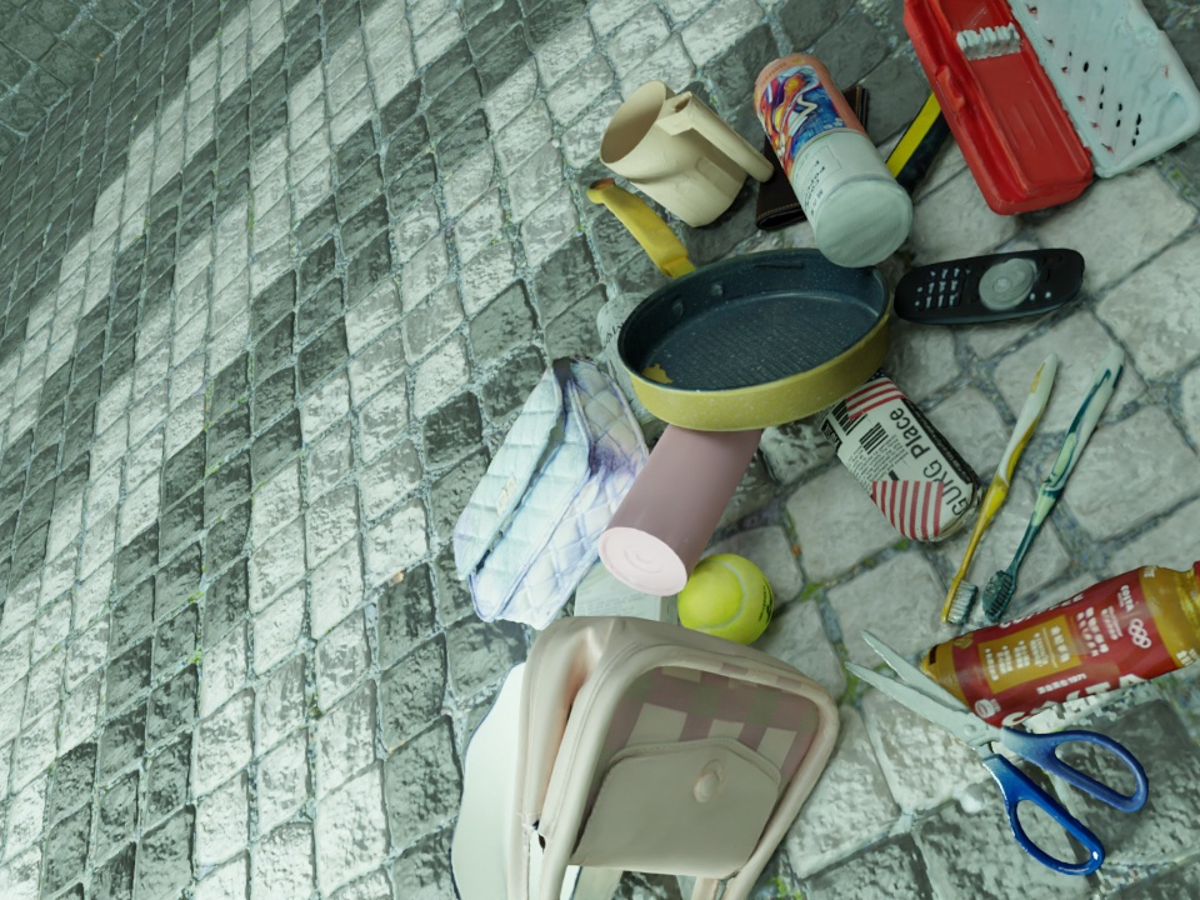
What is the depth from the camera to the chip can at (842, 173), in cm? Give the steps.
Edges: (788, 56), (880, 263)
True size across the view ≈ 17.2 cm
Apparent size = √((880 - 788)² + (263 - 56)²) = 227 px
Focal length ≈ 1150 px
Distance = focal length · true size / apparent size = 1150 · 17.2 / 227 = 87.1 cm
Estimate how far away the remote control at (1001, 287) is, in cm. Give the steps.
Edges: (893, 303), (1083, 275)
True size across the view ≈ 13.3 cm
Apparent size = √((1083 - 893)² + (303 - 275)²) = 192 px
Distance = focal length · true size / apparent size = 1150 · 13.3 / 192 = 79.7 cm
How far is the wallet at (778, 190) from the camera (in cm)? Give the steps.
Edges: (856, 83), (760, 230)
True size across the view ≈ 14.8 cm
Apparent size = √((856 - 760)² + (230 - 83)²) = 176 px
Distance = focal length · true size / apparent size = 1150 · 14.8 / 176 = 96.7 cm
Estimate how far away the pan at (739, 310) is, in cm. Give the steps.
Edges: (587, 195), (890, 299)
True size across the view ≈ 24.5 cm
Apparent size = √((890 - 587)² + (299 - 195)²) = 320 px
Distance = focal length · true size / apparent size = 1150 · 24.5 / 320 = 88.0 cm
